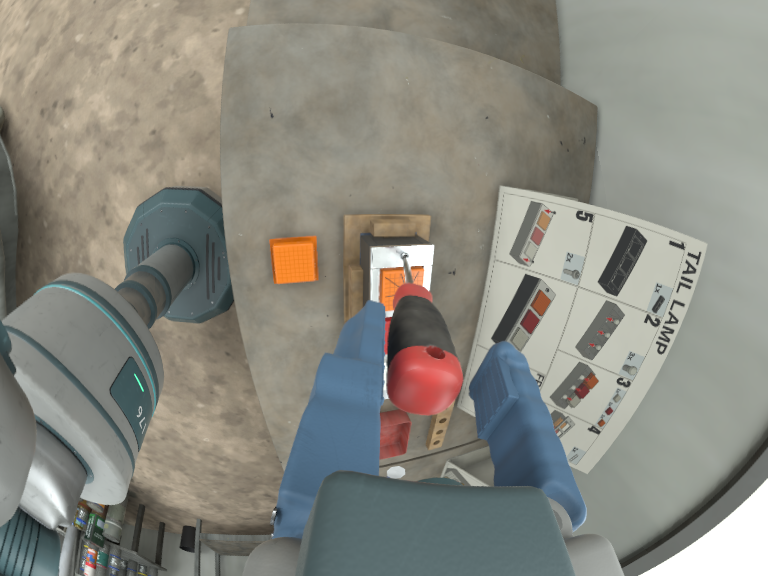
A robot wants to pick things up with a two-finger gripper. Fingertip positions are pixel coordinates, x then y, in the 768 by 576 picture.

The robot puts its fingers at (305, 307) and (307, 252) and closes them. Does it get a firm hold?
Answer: No

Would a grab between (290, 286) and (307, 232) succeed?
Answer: Yes

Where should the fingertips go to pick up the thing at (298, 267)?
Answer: [[263, 262], [322, 258]]

